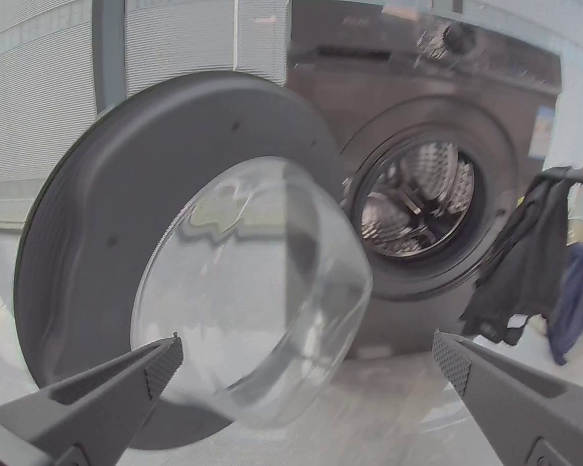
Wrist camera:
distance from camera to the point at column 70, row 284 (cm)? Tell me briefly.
The point at column 70, row 284 has a depth from the camera of 13.2cm.
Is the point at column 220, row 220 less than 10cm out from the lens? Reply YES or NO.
NO.
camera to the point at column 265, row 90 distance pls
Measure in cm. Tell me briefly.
From the lens, the point at column 265, row 90 is about 21.6cm away.
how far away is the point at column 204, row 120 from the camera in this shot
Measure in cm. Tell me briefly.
The distance between the lens and the point at column 204, row 120 is 17.9cm.
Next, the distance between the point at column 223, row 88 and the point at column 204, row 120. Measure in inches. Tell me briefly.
The point at column 223, row 88 and the point at column 204, row 120 are 1.2in apart.
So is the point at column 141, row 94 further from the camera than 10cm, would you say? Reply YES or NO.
YES.
